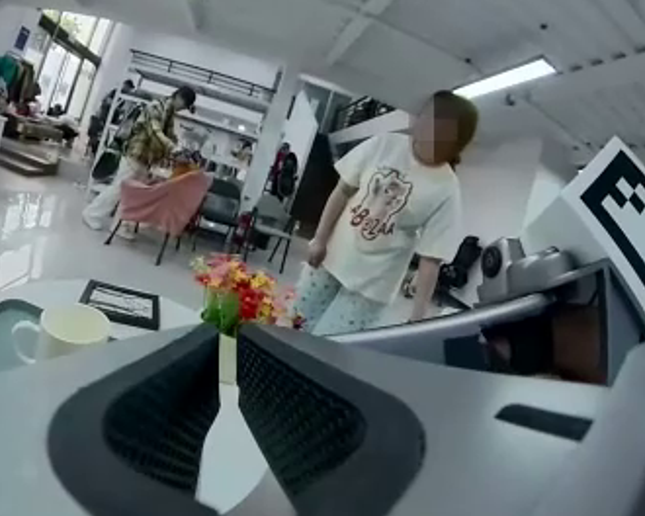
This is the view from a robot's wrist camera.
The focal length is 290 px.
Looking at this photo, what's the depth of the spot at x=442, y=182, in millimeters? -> 965
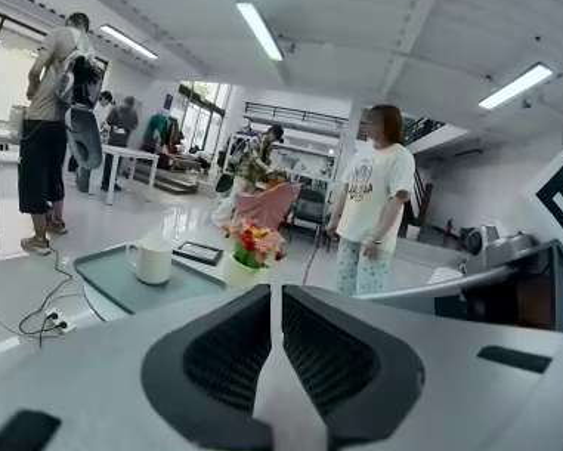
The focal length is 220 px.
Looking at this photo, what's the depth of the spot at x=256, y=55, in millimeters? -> 3057
